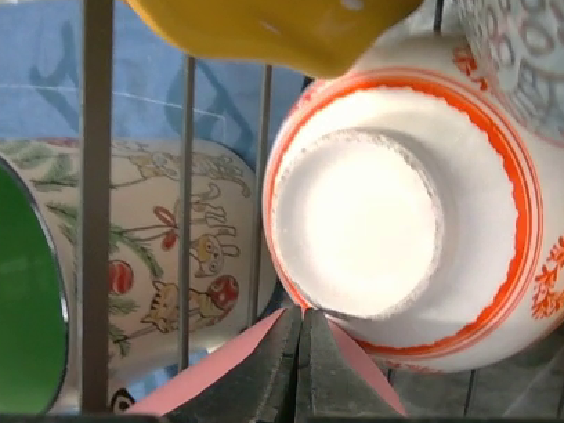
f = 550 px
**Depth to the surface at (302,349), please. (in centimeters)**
11.0 cm.

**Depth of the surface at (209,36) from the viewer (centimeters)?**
10.4 cm.

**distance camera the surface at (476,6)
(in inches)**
3.7 in.

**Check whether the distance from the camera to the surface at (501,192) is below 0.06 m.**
No.

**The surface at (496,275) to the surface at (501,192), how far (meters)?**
0.021 m.

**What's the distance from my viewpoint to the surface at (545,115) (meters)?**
0.084 m.

